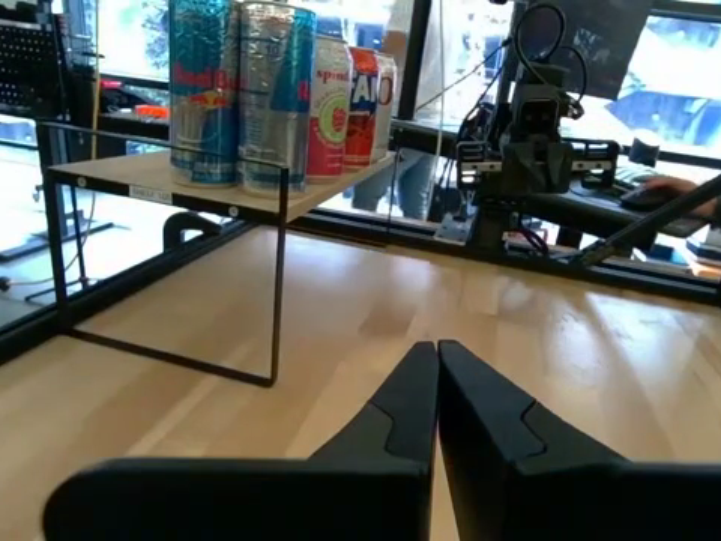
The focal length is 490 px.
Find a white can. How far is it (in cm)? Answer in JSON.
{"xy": [386, 62], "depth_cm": 54.4}
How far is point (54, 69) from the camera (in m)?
2.08
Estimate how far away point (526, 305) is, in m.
0.61
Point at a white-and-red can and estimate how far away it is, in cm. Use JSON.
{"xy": [332, 57], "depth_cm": 40.5}
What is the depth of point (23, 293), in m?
2.13
